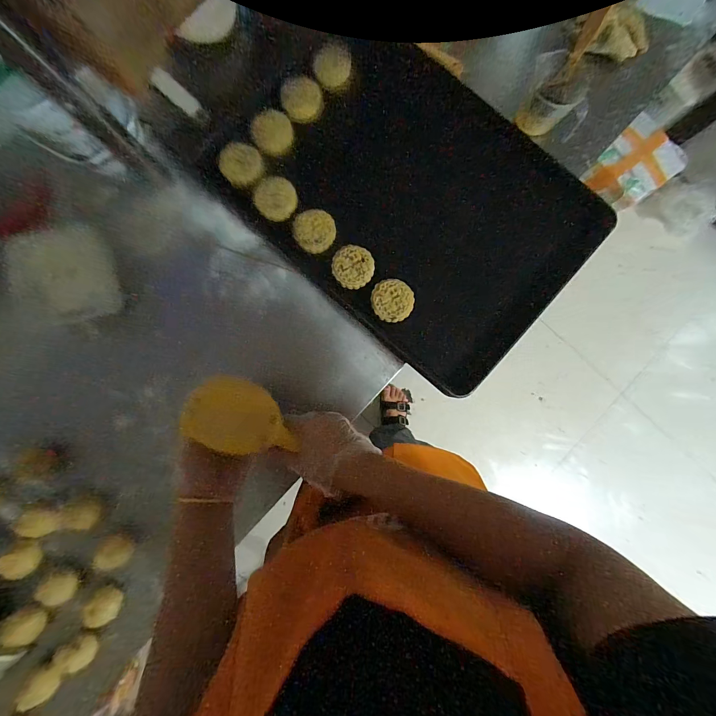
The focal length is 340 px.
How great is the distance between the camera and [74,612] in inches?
22.17

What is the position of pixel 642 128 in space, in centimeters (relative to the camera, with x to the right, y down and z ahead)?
(92.8, -74.8, 109.7)

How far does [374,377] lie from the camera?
59.2 cm

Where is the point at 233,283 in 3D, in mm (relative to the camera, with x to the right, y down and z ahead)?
(-219, -131, 592)

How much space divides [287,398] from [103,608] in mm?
451

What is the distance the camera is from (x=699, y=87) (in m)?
1.068

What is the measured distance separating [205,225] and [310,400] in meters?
0.353

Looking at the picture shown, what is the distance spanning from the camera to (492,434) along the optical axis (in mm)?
1532

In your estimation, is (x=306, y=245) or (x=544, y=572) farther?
(x=306, y=245)

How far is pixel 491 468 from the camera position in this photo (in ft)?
5.022

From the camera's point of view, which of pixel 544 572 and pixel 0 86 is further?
pixel 0 86

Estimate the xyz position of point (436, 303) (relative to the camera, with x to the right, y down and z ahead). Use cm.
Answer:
(13.4, -9.4, 57.2)

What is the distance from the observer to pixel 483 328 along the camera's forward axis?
53.9 cm

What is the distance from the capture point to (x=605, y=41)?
0.584m

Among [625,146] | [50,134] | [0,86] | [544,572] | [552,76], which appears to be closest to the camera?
[544,572]

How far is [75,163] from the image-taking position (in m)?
0.537

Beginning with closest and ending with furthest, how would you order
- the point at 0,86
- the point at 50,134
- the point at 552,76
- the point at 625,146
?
the point at 0,86 → the point at 50,134 → the point at 552,76 → the point at 625,146

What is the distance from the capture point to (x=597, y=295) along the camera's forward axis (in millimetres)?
2036

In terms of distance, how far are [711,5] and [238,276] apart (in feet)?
3.253

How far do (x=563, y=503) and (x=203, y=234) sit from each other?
1660 mm

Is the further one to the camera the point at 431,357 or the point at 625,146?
the point at 625,146

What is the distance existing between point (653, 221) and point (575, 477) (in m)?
1.283

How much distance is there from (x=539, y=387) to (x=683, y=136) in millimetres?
1042
